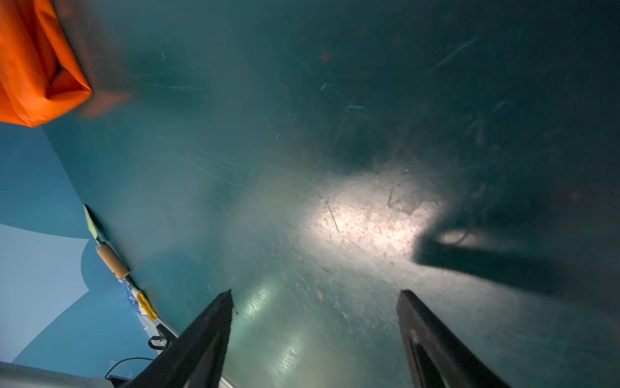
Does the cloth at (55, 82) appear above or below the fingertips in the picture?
above
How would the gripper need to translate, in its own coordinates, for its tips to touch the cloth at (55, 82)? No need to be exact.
left: 12 inches / up: 3 inches / forward: 9 inches
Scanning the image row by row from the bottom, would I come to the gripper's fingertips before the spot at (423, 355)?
no
